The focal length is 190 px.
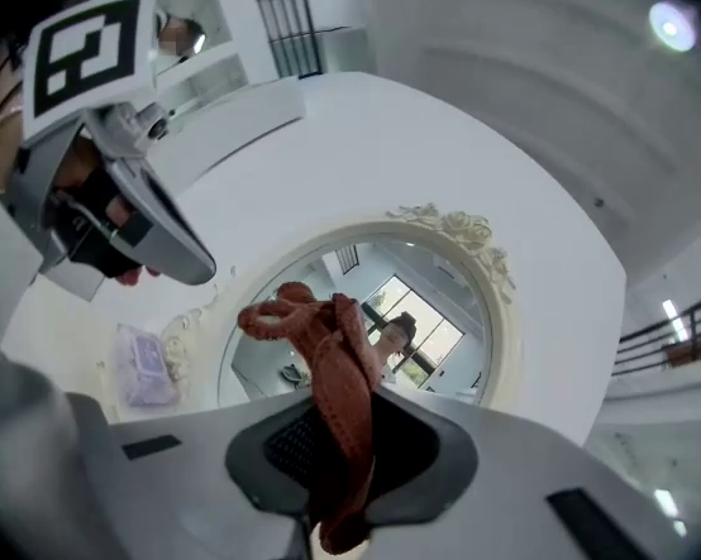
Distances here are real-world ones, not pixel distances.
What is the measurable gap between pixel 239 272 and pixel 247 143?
924 mm

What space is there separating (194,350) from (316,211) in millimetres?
410

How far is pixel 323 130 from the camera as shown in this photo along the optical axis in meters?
0.73

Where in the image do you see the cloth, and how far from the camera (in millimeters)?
(334, 374), 83 millimeters

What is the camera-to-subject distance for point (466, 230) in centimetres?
32.5

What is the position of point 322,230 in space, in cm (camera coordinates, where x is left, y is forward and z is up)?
(6.1, 39.8, 10.5)

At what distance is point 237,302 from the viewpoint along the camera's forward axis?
356mm

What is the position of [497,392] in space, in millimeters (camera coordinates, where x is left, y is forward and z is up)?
(-213, 210, -164)

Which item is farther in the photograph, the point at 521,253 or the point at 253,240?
the point at 253,240

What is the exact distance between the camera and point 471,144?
55.7 cm

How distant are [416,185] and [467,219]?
0.18 metres

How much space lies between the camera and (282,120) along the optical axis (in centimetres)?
88.2

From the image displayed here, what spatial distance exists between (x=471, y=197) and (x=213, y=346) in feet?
2.21

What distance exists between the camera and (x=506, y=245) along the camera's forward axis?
1.093 feet

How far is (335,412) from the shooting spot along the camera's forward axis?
7.5 centimetres

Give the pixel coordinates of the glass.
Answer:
(434, 324)

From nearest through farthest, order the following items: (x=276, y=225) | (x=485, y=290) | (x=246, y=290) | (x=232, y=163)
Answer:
(x=485, y=290) < (x=246, y=290) < (x=276, y=225) < (x=232, y=163)

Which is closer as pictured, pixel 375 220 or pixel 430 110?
pixel 375 220

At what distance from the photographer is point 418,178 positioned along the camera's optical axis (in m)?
0.45
